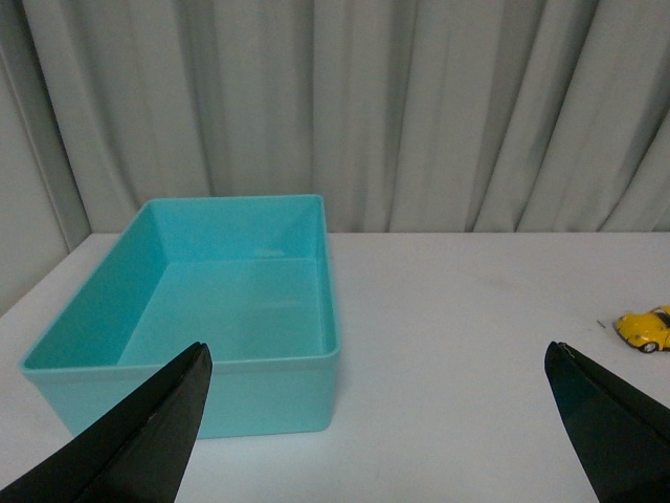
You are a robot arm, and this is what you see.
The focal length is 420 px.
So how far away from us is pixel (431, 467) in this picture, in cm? Depth: 34.7cm.
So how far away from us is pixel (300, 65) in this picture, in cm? Depth: 53.8cm.
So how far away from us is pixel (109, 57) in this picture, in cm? Depth: 52.6cm.
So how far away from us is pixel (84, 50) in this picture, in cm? Depth: 51.5cm.
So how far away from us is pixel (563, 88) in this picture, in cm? Depth: 57.1cm.
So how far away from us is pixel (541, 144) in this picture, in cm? Depth: 61.1cm.
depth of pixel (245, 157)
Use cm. Estimated at 59.9cm.
